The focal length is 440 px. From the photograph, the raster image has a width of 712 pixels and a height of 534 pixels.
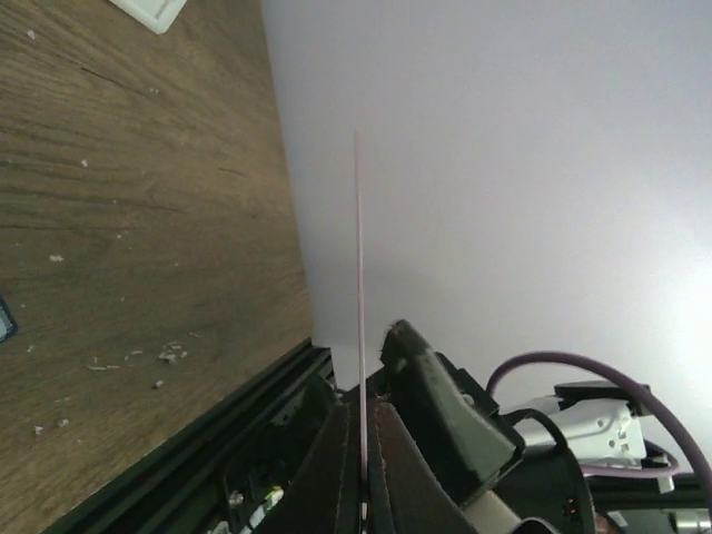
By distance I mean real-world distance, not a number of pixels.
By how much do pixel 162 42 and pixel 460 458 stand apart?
0.468 m

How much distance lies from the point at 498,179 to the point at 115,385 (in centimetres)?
62.5

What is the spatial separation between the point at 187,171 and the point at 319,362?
16.10 inches

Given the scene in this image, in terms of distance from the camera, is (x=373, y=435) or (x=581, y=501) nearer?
(x=373, y=435)

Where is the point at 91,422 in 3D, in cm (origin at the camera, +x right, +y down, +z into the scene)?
(-18.1, 10.2, 29.0)

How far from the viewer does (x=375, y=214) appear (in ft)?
2.520

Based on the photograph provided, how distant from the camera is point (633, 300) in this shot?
0.697 metres

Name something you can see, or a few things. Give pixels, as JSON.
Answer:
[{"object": "card", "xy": [358, 267]}]

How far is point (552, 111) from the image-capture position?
2.296 ft

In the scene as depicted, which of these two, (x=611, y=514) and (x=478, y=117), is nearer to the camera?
(x=478, y=117)

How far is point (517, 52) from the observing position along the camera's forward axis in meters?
0.704

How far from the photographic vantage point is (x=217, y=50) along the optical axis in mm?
549

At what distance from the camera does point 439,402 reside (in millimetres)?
153

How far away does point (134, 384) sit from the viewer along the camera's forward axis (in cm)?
33.2

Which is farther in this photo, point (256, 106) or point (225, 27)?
point (256, 106)

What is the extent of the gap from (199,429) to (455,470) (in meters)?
0.306

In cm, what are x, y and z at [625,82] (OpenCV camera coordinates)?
(41.6, -29.5, 67.6)

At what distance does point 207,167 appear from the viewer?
0.486 metres
